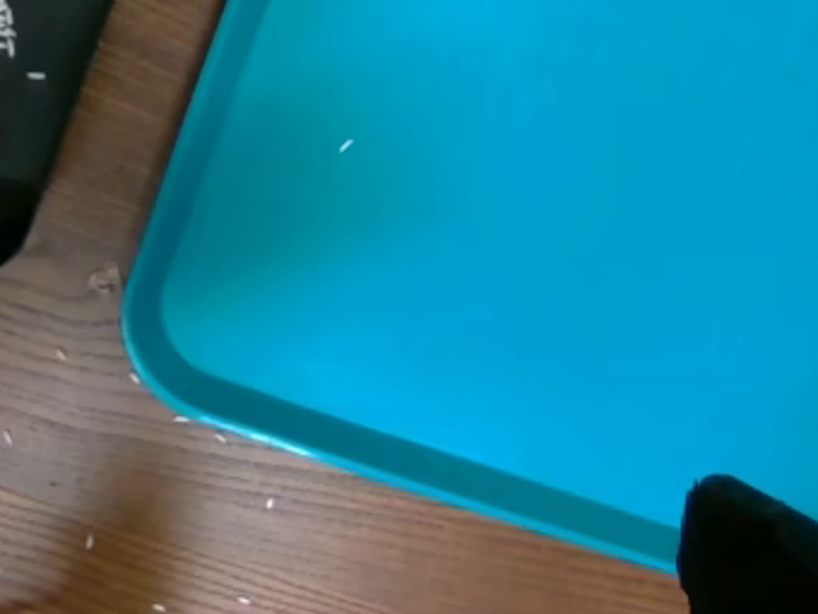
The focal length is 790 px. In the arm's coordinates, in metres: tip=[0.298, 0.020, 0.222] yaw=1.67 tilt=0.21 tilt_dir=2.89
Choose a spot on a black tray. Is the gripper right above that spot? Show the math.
Black tray: pixel (58, 80)
Going straight down, the gripper lands at: (270, 170)
Offset right in the image: about -0.081 m
Offset up in the image: about 0.035 m
Image right, in the arm's axes = (cos(yaw), sin(yaw)) = (cos(1.67), sin(1.67)) = (-0.099, 0.995)
Image up, in the arm's axes = (-sin(yaw), cos(yaw)) = (-0.995, -0.099)
Move = offset right * image right + offset up * image up = -0.081 * (-0.099, 0.995) + 0.035 * (-0.995, -0.099) = (-0.027, -0.084) m
New position = tip + move = (0.298, 0.020) + (-0.027, -0.084) = (0.271, -0.064) m
Distance to move = sqrt((-0.027)^2 + (-0.084)^2) = 0.088 m
Lined up (within 0.02 m)? 0.088 >= 0.02, so no
